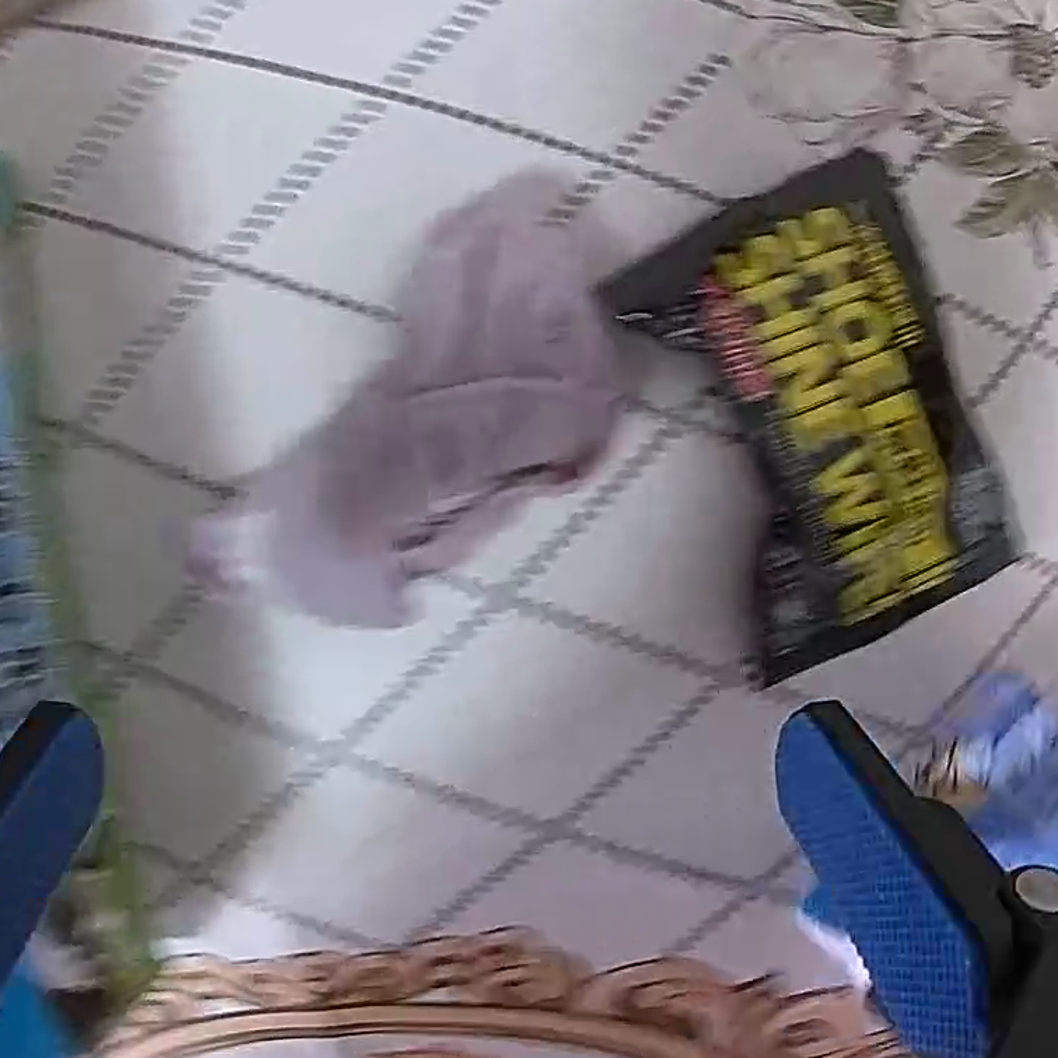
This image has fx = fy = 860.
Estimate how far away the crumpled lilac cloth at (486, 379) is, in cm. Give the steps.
Real span ~ 11.6 cm
Edge pixels: (314, 616), (598, 226)
Apparent span = sqrt((598 - 314)**2 + (616 - 226)**2) = 482 px
Distance from the camera = focal length * real span / apparent span = 860 * 11.6 / 482 = 20.7 cm
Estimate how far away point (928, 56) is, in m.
0.18
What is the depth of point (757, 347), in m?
0.17
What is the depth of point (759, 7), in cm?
18.7
